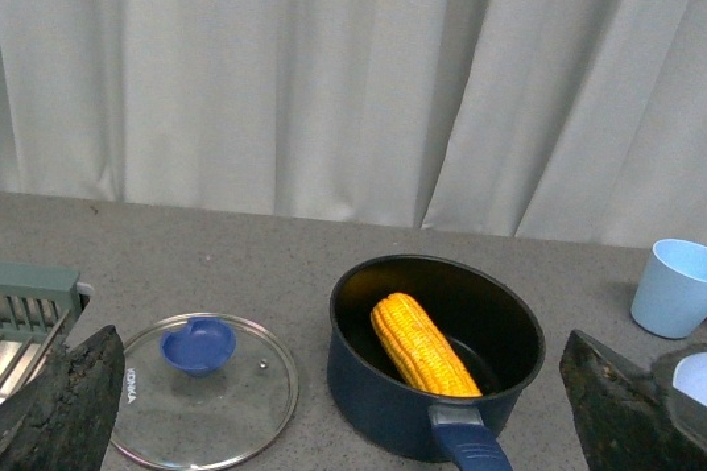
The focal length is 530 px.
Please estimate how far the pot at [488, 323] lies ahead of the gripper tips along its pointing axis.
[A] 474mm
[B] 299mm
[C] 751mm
B

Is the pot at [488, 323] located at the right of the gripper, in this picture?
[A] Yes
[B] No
A

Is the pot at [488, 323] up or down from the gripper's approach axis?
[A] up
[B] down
B

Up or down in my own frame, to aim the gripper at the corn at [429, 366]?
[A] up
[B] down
B

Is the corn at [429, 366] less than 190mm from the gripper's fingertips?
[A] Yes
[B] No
B

